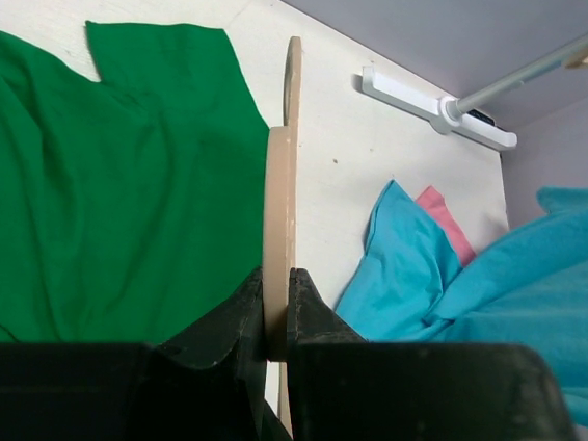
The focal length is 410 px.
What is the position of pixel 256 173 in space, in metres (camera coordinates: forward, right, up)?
(0.464, -0.043, 0.053)

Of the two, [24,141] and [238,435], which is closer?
[238,435]

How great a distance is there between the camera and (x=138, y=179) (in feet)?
1.29

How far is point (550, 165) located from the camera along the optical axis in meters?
0.74

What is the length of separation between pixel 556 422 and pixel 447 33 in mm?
684

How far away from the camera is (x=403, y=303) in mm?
533

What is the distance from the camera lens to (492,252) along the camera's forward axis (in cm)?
56.3

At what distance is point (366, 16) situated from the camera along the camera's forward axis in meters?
0.59

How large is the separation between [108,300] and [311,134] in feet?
1.04

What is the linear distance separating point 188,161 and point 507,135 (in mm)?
615

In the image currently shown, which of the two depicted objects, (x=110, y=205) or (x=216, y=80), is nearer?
(x=110, y=205)

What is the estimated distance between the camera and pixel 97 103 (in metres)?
0.38

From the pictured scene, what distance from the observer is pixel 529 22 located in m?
0.58

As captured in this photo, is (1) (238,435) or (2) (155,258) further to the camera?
(2) (155,258)

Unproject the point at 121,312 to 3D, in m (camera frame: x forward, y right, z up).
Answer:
(0.353, -0.151, -0.080)

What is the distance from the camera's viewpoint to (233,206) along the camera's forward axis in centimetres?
43.9

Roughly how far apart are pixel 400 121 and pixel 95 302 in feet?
1.64
